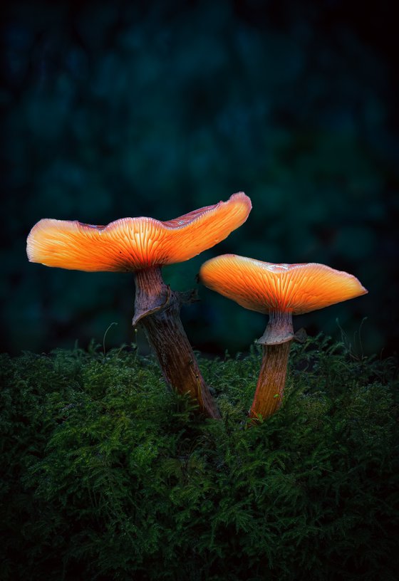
Edge to edge, how wide is the mushroom stem at (169, 338) in cm?
I'd estimate 1.3 cm.
Compare the real-world size of the mushroom at (146, 268) and the mushroom stem at (169, 338). Which is larger?
The mushroom is larger.
Next, the distance between the mushroom stem at (169, 338) and the mushroom at (146, 268). (in cm)
Looks like 2.7 cm.
